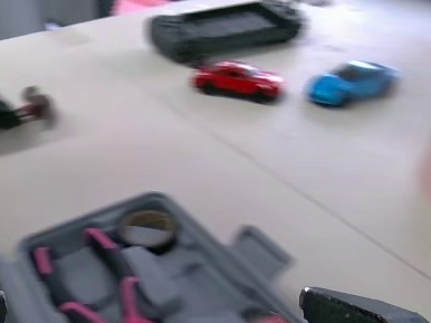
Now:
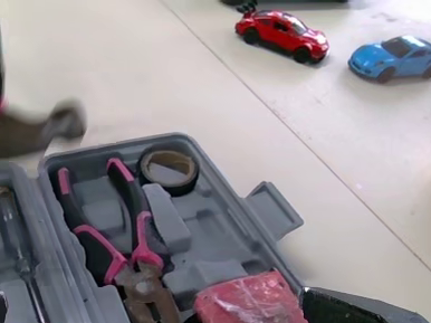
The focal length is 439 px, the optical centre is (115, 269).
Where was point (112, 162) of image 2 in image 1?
[89, 232]
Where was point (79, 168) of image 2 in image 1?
[57, 243]
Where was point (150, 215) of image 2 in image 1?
[135, 279]
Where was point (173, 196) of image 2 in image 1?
[156, 255]
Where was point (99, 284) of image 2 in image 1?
out of view
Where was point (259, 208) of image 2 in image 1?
[246, 253]
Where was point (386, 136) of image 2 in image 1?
[358, 157]
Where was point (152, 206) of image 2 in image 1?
[136, 269]
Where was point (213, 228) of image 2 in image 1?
[203, 281]
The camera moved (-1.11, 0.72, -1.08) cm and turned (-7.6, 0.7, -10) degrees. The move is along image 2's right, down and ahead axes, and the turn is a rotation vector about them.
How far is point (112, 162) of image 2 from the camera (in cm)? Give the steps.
In image 1: (89, 232)
Lens distortion: small
Without the rotation = (89, 232) rotated by (7.6, -0.7, 10) degrees = (95, 168)
Disparity in x = 95 − 112 = -17 px
Pixels from centre = 95 − 115 = -20 px
Depth = (focal length × move right − pixels from centre × move ahead) ÷ disparity = (439 × (-1.11) − (-20) × (-1.08)) ÷ (-17) = (-487.29 − 21.6) ÷ (-17) = -508.89 ÷ (-17) = 29.9 cm
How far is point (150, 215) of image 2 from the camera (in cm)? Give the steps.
In image 1: (135, 279)
Lens distortion: small
Without the rotation = (135, 279) rotated by (7.6, -0.7, 10) degrees = (133, 224)
Disparity in x = 133 − 150 = -17 px
Pixels from centre = 133 − 115 = 18 px
Depth = (focal length × move right − pixels from centre × move ahead) ÷ disparity = (439 × (-1.11) − 18 × (-1.08)) ÷ (-17) = (-487.29 − (-19.44)) ÷ (-17) = -467.85 ÷ (-17) = 27.5 cm
